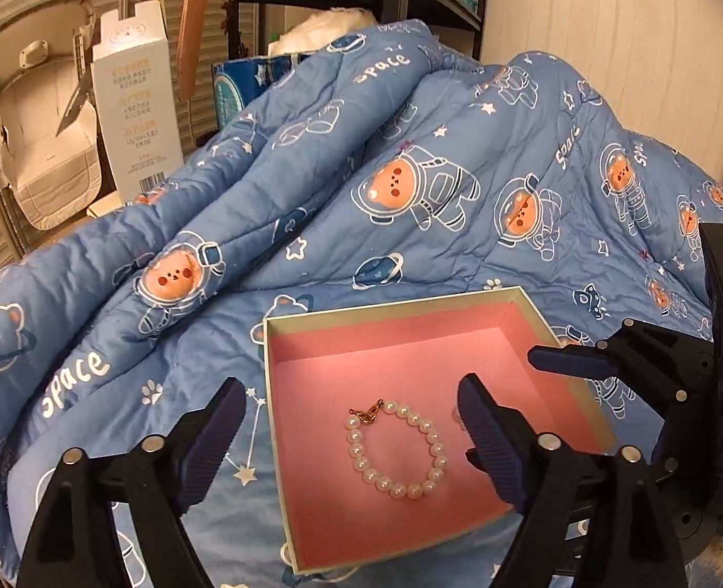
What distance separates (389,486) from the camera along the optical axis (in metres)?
0.162

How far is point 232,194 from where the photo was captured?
0.752 ft

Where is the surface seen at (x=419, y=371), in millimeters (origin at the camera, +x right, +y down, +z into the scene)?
(44, 58, 230)

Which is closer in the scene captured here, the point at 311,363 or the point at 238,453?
the point at 238,453

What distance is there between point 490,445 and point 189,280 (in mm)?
218

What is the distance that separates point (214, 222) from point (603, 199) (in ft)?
1.484

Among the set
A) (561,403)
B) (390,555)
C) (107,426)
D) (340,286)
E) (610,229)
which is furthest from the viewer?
(610,229)

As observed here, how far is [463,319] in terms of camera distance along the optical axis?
0.806 ft

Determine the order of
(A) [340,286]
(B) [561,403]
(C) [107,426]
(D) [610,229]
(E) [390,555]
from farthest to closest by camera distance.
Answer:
(D) [610,229]
(A) [340,286]
(B) [561,403]
(C) [107,426]
(E) [390,555]

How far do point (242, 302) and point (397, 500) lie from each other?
19.5cm

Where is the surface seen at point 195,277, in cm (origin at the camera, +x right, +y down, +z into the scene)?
(-12.4, -1.2, 21.4)

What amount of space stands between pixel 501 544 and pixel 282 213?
28.9 cm

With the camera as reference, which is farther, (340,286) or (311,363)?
(340,286)

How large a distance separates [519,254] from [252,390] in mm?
285

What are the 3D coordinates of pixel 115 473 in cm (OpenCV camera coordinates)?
(-6.4, 4.7, 5.4)

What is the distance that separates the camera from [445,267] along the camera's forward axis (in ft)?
0.971

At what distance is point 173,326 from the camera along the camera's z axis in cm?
22.9

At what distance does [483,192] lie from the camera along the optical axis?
27.6cm

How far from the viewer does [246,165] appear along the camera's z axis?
0.957 ft

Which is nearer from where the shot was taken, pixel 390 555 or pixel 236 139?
pixel 390 555

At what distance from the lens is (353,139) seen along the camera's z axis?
26.4 cm

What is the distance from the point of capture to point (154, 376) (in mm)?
191

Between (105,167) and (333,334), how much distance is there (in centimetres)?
107.3
